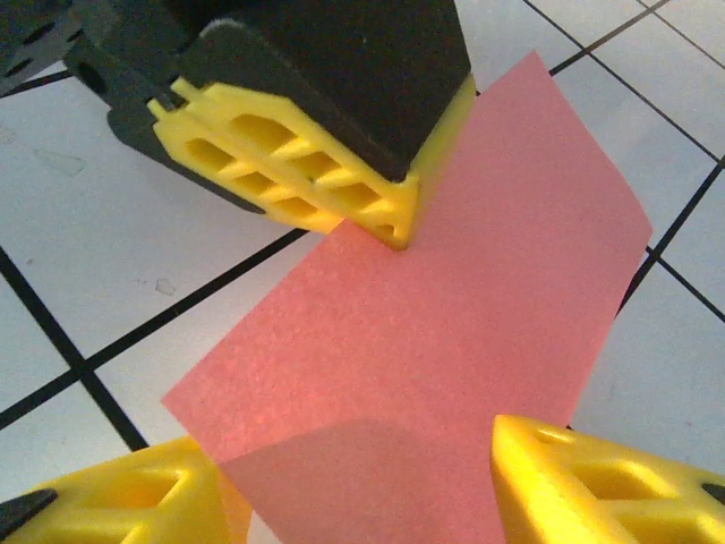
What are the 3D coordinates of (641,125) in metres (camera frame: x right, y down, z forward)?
(0.154, -0.084, 0.244)

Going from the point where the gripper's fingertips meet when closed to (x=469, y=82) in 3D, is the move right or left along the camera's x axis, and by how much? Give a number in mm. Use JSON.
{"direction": "right", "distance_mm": 21}

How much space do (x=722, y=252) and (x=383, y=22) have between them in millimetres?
222

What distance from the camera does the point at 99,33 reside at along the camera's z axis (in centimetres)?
6.3

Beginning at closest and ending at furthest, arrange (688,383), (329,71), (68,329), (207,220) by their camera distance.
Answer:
(329,71), (68,329), (207,220), (688,383)

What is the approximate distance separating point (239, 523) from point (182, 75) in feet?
0.256

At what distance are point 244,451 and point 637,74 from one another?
1.007 feet

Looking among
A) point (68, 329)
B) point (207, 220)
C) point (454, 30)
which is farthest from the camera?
point (207, 220)

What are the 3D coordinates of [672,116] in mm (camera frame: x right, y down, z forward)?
(180, -93, 257)

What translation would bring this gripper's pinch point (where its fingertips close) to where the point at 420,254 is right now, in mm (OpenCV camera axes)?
(13, -40, 24)

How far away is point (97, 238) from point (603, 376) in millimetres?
178

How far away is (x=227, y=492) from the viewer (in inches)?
3.02

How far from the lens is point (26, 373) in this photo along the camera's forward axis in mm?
115

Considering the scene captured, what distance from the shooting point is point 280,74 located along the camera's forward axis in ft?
0.201

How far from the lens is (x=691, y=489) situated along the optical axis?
60 mm

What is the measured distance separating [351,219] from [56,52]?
7.0 cm

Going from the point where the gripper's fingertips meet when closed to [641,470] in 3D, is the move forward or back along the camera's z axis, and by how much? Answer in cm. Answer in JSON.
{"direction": "back", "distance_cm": 2.7}

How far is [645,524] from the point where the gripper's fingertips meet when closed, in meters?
0.050

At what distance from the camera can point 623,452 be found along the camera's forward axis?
2.78 inches

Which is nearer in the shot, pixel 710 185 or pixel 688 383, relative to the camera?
pixel 688 383

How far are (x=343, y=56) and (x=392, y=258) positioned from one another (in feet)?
0.176

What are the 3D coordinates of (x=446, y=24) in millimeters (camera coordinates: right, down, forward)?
(17, -49, 87)

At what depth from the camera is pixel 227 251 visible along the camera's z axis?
146 mm

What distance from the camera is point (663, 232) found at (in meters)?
0.207

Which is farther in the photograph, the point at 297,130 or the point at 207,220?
the point at 207,220

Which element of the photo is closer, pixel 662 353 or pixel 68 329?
pixel 68 329

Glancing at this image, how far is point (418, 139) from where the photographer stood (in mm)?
80
